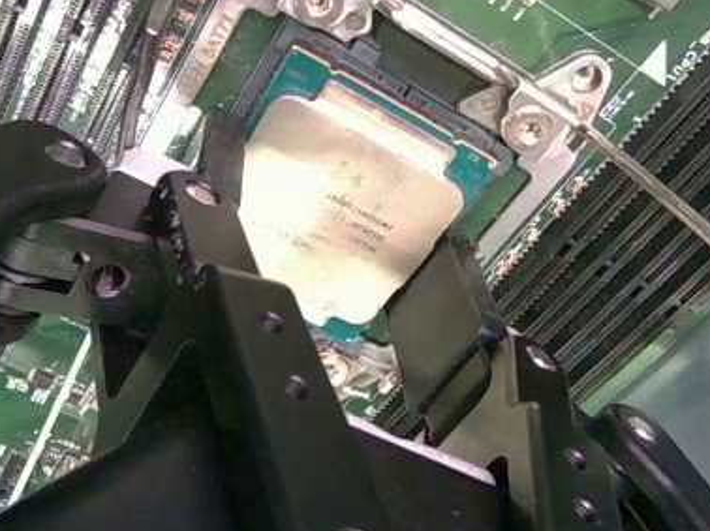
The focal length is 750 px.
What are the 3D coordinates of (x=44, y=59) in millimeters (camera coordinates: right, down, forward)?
(-58, -39, 134)

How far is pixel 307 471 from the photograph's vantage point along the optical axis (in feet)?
0.224

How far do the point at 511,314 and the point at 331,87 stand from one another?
7.1cm

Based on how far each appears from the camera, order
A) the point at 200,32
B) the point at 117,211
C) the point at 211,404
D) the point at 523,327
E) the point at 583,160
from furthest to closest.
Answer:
the point at 523,327
the point at 583,160
the point at 200,32
the point at 117,211
the point at 211,404

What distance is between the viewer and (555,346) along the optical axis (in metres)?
0.180

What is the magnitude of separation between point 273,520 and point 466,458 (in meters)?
0.052

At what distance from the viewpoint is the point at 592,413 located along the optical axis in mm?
192

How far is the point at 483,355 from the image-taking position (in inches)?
4.94

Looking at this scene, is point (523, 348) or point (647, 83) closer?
point (523, 348)

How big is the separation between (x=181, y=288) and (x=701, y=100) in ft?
0.349

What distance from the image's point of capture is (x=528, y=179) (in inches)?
6.11

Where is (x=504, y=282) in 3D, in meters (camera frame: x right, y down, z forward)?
(0.033, 0.004, 0.170)

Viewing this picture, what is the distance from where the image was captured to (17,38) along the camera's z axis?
0.430 ft

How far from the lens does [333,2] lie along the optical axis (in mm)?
127

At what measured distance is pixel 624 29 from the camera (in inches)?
5.51

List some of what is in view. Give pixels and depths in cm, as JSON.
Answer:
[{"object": "cpu", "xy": [352, 203], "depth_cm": 14.5}, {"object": "open socket", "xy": [436, 83], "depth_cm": 14.3}]

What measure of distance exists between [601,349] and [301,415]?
123 millimetres

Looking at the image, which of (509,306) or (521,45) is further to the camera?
(509,306)
